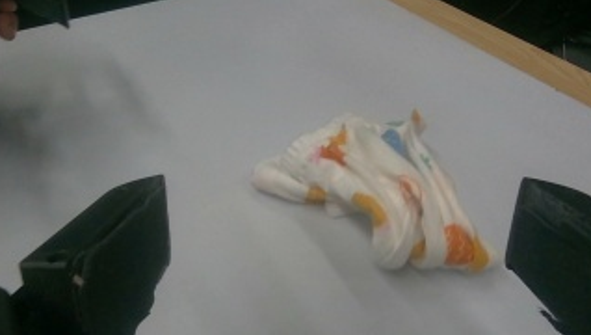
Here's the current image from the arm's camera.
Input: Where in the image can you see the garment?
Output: (381, 190)
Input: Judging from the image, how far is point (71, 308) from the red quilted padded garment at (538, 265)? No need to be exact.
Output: I can't see the red quilted padded garment here.
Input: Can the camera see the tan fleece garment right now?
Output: No
